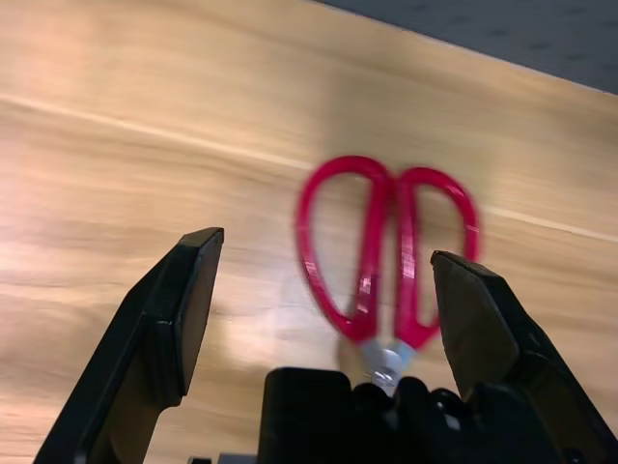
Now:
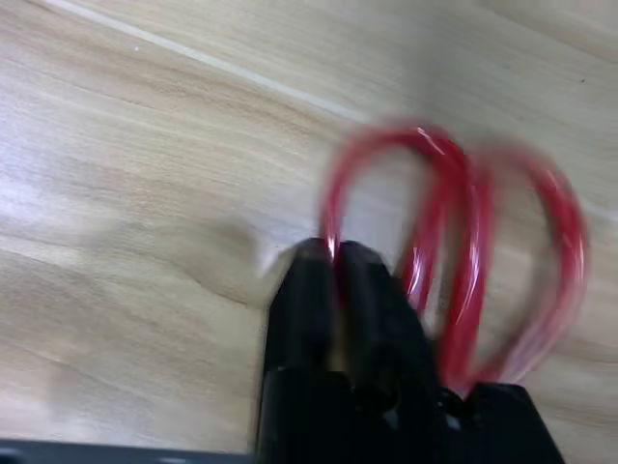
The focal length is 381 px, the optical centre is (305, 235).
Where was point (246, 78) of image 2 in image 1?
[192, 144]
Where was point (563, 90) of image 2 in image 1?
[427, 123]
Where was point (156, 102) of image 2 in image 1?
[126, 170]
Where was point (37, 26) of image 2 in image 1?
[30, 126]
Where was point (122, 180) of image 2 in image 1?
[106, 230]
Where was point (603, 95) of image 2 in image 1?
[456, 123]
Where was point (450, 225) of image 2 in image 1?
[357, 231]
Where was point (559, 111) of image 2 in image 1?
[426, 138]
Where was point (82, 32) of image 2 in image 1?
[65, 125]
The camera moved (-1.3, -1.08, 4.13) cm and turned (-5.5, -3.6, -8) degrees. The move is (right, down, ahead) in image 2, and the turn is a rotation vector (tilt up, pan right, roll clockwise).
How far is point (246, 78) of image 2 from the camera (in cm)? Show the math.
Match in image 1: (192, 144)
Lens distortion: small
Corrected for the turn = (192, 144) rotated by (5.5, 3.6, 8) degrees = (231, 93)
Parallax in x = 231 − 246 = -15 px
Pixels from centre = 231 − 305 = -74 px
Depth = (focal length × move right − pixels from centre × move ahead) / parallax = (381 × (-1.3) − (-74) × 4.13) / (-15) = (-495.3 − (-305.62)) / (-15) = -189.68 / (-15) = 12.6 cm
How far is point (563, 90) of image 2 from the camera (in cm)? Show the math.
Match in image 1: (427, 123)
Lens distortion: small
Corrected for the turn = (427, 123) rotated by (5.5, 3.6, 8) degrees = (476, 100)
Parallax in x = 476 − 563 = -87 px
Pixels from centre = 476 − 305 = 171 px
Depth = (focal length × move right − pixels from centre × move ahead) / parallax = (381 × (-1.3) − 171 × 4.13) / (-87) = (-495.3 − 706.23) / (-87) = -1201.53 / (-87) = 13.8 cm
